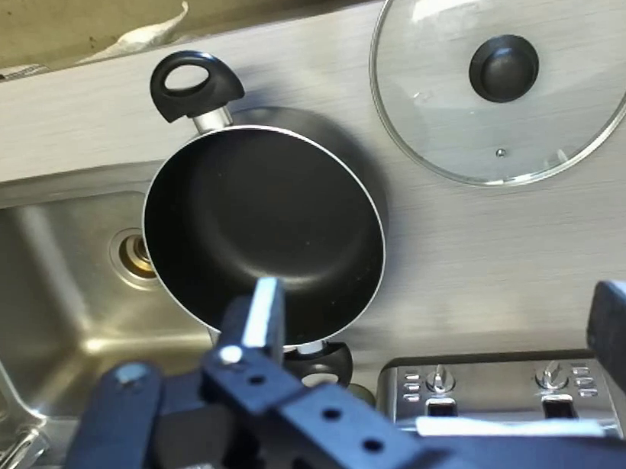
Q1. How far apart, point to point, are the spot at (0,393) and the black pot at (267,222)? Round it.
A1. 68 centimetres

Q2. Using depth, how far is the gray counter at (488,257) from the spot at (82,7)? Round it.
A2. 122 centimetres

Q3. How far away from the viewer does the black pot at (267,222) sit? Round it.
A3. 66 centimetres

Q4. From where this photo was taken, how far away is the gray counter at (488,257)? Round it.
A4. 63 centimetres

